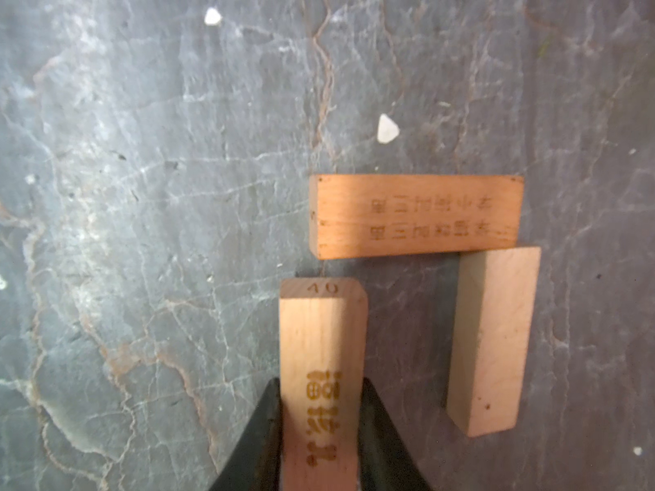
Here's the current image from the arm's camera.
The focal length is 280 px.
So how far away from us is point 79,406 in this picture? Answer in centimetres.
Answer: About 8.9 centimetres.
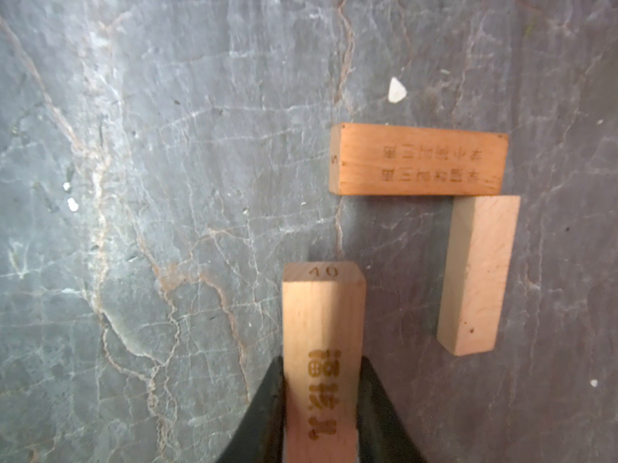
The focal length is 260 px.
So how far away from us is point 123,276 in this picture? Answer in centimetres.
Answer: About 10.2 centimetres.
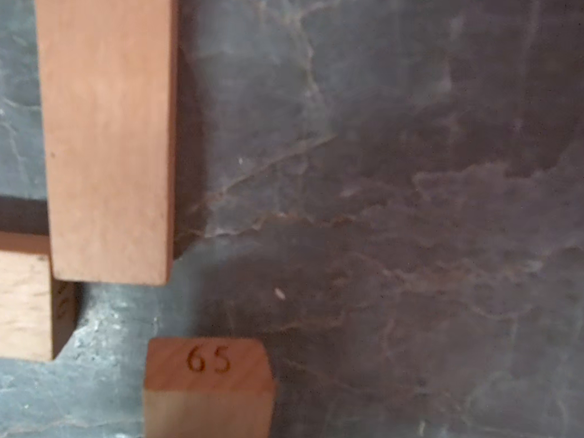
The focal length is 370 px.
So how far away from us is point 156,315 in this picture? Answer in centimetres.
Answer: About 8.9 centimetres.
